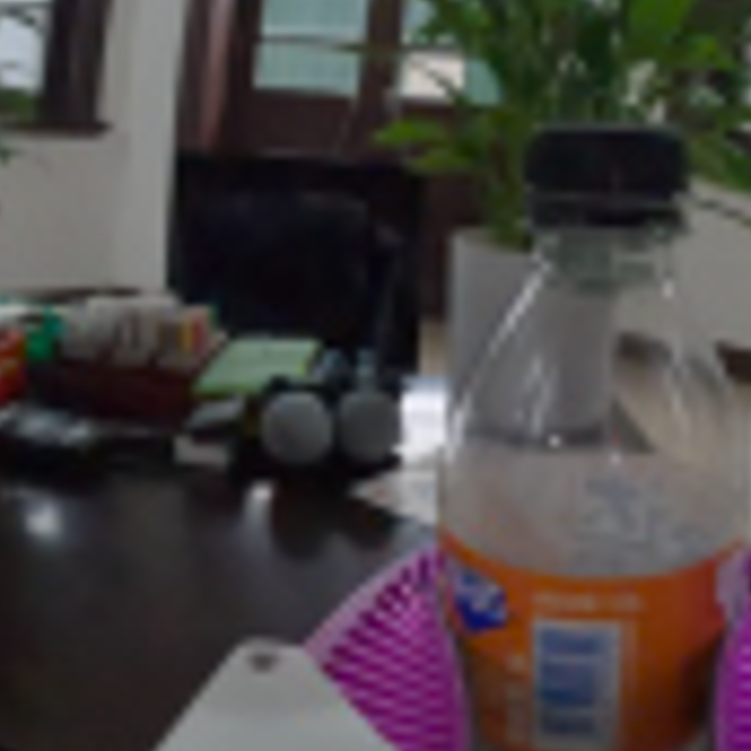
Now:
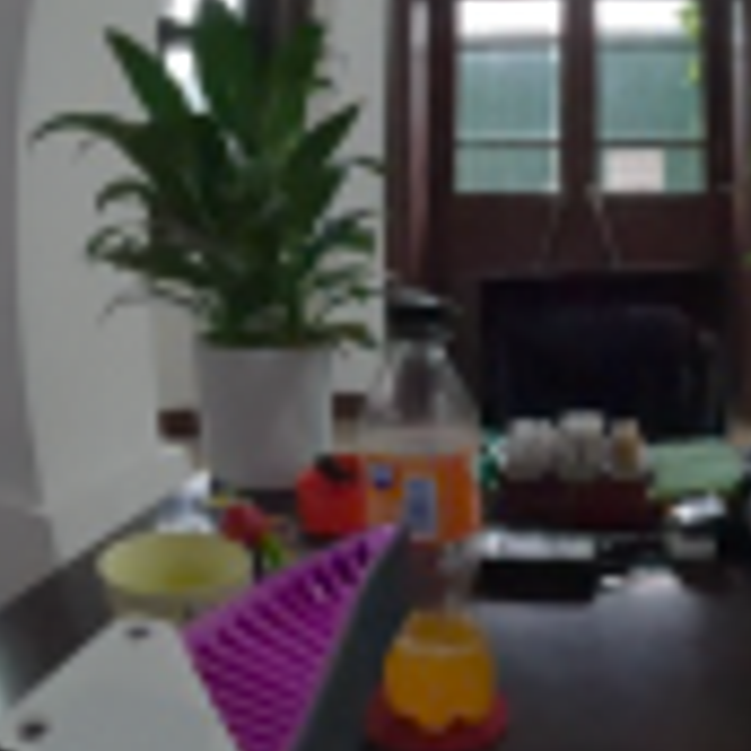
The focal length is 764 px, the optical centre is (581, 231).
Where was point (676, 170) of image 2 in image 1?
[476, 80]
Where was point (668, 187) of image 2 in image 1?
[465, 97]
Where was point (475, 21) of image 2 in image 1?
out of view
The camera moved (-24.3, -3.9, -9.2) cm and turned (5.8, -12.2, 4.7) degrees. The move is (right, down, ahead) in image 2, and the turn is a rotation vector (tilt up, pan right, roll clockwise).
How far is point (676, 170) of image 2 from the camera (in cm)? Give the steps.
In image 1: (476, 80)
Lens distortion: small
Without the rotation = (476, 80) rotated by (-5.8, 12.2, -4.7) degrees = (631, 162)
Parallax in x = 631 - 676 = -45 px
Pixels from centre = 631 - 581 = 50 px
Depth = (focal length · move right - pixels from centre · move ahead) / parallax = (764 · (-24.3) - 50 · (-9.2)) / (-45) = (-18565.2 - (-460)) / (-45) = -18105.2 / (-45) = 402.3 cm
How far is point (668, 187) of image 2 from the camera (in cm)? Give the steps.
In image 1: (465, 97)
Lens distortion: small
Without the rotation = (465, 97) rotated by (-5.8, 12.2, -4.7) degrees = (622, 180)
Parallax in x = 622 - 668 = -46 px
Pixels from centre = 622 - 581 = 41 px
Depth = (focal length · move right - pixels from centre · move ahead) / parallax = (764 · (-24.3) - 41 · (-9.2)) / (-46) = (-18565.2 - (-377.2)) / (-46) = -18188 / (-46) = 395.4 cm
